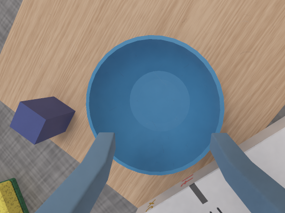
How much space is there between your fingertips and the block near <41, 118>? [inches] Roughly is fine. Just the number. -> 5
